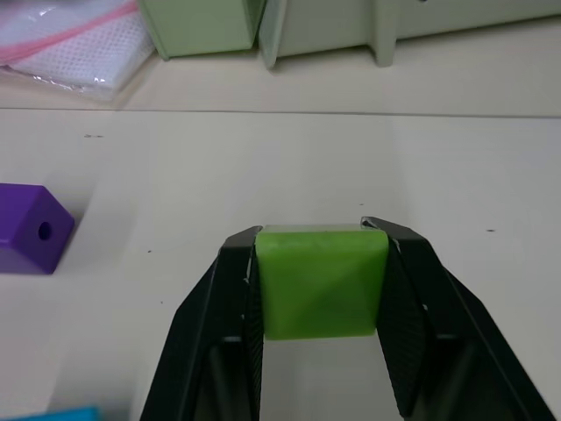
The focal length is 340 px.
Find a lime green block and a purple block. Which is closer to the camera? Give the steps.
Lime green block: pixel (320, 272), depth: about 7.6 cm
Purple block: pixel (36, 225), depth: about 13.6 cm
Compare the depths: 7.6 < 13.6
Closer: lime green block
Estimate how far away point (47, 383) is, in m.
0.120
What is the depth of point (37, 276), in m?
0.146
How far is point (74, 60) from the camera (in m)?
0.222
